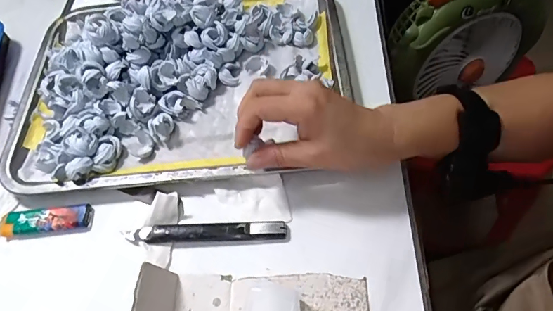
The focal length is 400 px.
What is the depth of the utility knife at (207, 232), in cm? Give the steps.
Edges: (126, 235), (288, 229)
Actual span across the line of sight: about 13.9 cm
Apparent span = sqrt((288 - 126)^2 + (235 - 229)^2) = 162 px
Distance from the camera = focal length * actual span / apparent span = 400 * 13.9 / 162 = 34.3 cm
